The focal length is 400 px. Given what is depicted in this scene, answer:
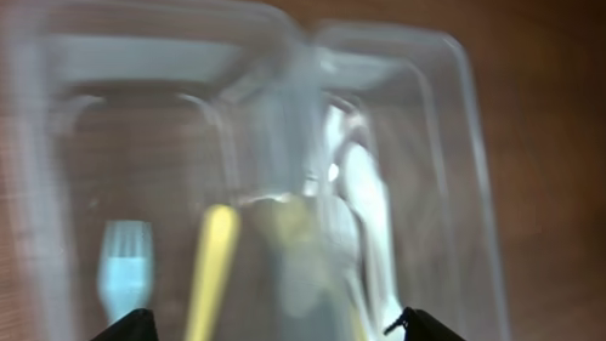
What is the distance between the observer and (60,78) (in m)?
0.234

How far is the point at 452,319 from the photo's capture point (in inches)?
15.27

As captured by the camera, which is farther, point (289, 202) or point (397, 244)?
point (397, 244)

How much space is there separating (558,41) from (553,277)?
0.316 metres

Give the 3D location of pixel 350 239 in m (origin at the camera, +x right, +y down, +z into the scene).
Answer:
(0.039, 0.058, 0.331)

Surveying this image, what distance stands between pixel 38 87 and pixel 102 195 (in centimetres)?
7.4

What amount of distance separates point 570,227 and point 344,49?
1.467ft

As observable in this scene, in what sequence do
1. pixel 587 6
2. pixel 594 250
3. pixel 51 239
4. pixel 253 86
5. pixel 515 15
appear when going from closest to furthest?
1. pixel 51 239
2. pixel 253 86
3. pixel 515 15
4. pixel 594 250
5. pixel 587 6

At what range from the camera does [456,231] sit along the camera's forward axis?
40.5cm

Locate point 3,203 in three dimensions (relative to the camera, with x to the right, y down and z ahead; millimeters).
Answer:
(-169, 18, 211)

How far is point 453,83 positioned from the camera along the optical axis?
0.432 meters

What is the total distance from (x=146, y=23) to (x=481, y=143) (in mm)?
377

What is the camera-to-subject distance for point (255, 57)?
236mm

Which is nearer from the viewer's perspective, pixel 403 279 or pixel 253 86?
pixel 253 86

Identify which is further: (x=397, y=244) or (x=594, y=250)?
(x=594, y=250)

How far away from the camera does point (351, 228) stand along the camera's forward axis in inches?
13.06

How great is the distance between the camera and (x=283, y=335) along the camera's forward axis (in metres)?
0.290

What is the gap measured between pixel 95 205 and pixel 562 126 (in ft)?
1.863

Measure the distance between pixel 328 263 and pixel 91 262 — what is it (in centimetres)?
17.4

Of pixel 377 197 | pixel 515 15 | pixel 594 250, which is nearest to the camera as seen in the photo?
pixel 377 197

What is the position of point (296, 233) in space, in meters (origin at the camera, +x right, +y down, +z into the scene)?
(-0.005, 0.050, 0.307)

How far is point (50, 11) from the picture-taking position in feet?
0.776

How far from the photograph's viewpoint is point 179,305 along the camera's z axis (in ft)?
0.832
